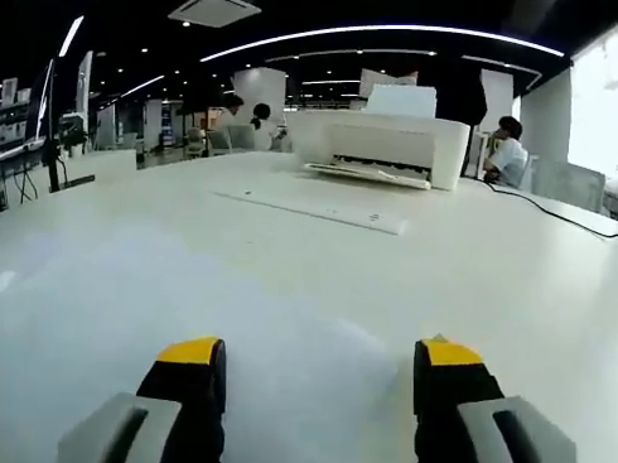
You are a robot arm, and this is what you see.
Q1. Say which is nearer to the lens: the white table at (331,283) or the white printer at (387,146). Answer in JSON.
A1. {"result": "white table"}

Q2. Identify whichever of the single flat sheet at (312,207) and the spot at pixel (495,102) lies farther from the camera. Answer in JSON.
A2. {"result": "spot at pixel (495,102)"}

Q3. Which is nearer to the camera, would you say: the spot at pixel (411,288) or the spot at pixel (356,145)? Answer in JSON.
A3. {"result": "spot at pixel (411,288)"}

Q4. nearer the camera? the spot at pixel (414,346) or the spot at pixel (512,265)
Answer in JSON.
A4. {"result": "spot at pixel (414,346)"}

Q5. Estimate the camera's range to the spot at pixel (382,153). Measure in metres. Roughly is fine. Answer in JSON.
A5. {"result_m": 0.59}

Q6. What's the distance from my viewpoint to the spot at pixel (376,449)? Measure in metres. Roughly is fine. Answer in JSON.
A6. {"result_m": 0.07}

